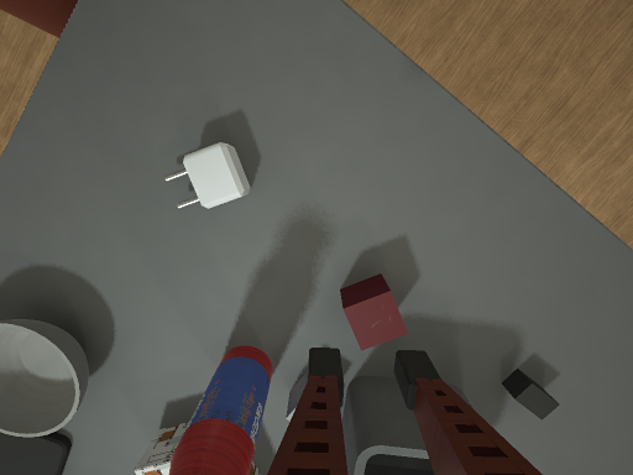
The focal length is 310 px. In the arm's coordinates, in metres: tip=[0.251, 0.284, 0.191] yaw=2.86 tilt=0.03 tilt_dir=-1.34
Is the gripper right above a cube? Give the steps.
Cube: at (372, 312)
Spot straight below the gripper: (342, 257)
Error right in the picture ≈ 0.019 m
Error up in the picture ≈ -0.026 m
Picture right, in the arm's axes = (cos(yaw), sin(yaw)) = (cos(2.86), sin(2.86)) = (-0.961, 0.278)
Picture up, in the arm's axes = (-sin(yaw), cos(yaw)) = (-0.278, -0.961)
Move = error right * picture right + error up * picture up = 0.019 * (-0.961, 0.278) + (-0.026) * (-0.278, -0.961) = (-0.011, 0.030) m
Goal = tip + move = (0.251, 0.284) + (-0.011, 0.030) = (0.240, 0.314) m
Length of the move = sqrt((-0.011)^2 + 0.030^2) = 0.032 m
Lined up (within 0.02 m)? 0.032 >= 0.02, so no
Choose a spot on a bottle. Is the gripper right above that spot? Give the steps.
Bottle: at (226, 417)
Spot straight below the gripper: (342, 257)
Error right in the picture ≈ -0.067 m
Error up in the picture ≈ -0.075 m
Picture right, in the arm's axes = (cos(yaw), sin(yaw)) = (cos(2.86), sin(2.86)) = (-0.961, 0.278)
Picture up, in the arm's axes = (-sin(yaw), cos(yaw)) = (-0.278, -0.961)
Move = error right * picture right + error up * picture up = -0.067 * (-0.961, 0.278) + (-0.075) * (-0.278, -0.961) = (0.085, 0.053) m
Goal = tip + move = (0.251, 0.284) + (0.085, 0.053) = (0.336, 0.337) m
Length of the move = sqrt(0.085^2 + 0.053^2) = 0.100 m
Lined up (within 0.02 m)? 0.100 >= 0.02, so no
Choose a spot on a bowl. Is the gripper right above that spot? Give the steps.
Bowl: at (38, 377)
Spot straight below the gripper: (342, 257)
Error right in the picture ≈ -0.239 m
Error up in the picture ≈ -0.108 m
Picture right, in the arm's axes = (cos(yaw), sin(yaw)) = (cos(2.86), sin(2.86)) = (-0.961, 0.278)
Picture up, in the arm's axes = (-sin(yaw), cos(yaw)) = (-0.278, -0.961)
Move = error right * picture right + error up * picture up = -0.239 * (-0.961, 0.278) + (-0.108) * (-0.278, -0.961) = (0.260, 0.037) m
Goal = tip + move = (0.251, 0.284) + (0.260, 0.037) = (0.511, 0.321) m
Length of the move = sqrt(0.260^2 + 0.037^2) = 0.263 m
Lined up (within 0.02 m)? 0.263 >= 0.02, so no
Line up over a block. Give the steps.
Block: at (529, 393)
Spot straight below the gripper: (342, 257)
Error right in the picture ≈ 0.143 m
Error up in the picture ≈ -0.094 m
Picture right, in the arm's axes = (cos(yaw), sin(yaw)) = (cos(2.86), sin(2.86)) = (-0.961, 0.278)
Picture up, in the arm's axes = (-sin(yaw), cos(yaw)) = (-0.278, -0.961)
Move = error right * picture right + error up * picture up = 0.143 * (-0.961, 0.278) + (-0.094) * (-0.278, -0.961) = (-0.111, 0.130) m
Goal = tip + move = (0.251, 0.284) + (-0.111, 0.130) = (0.140, 0.414) m
Length of the move = sqrt((-0.111)^2 + 0.130^2) = 0.171 m
Lined up before moving (within 0.02 m)? 0.171 >= 0.02, so no
